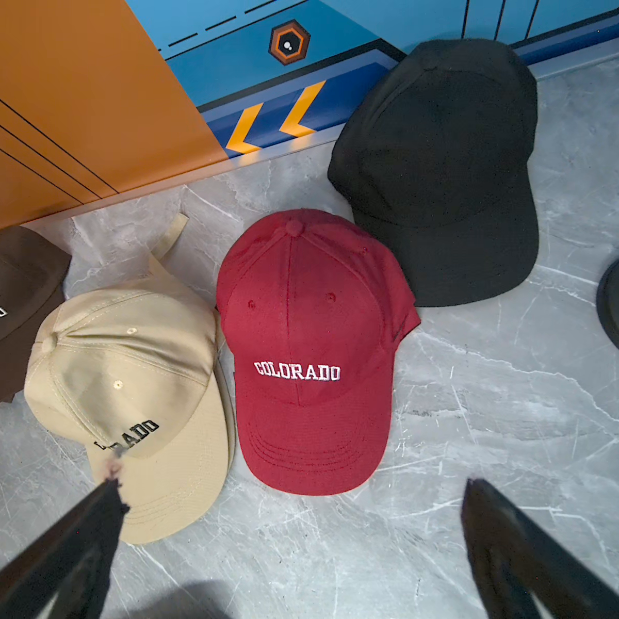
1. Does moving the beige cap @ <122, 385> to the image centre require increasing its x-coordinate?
Yes.
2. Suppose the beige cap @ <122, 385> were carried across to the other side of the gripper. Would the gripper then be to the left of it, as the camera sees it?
Yes.
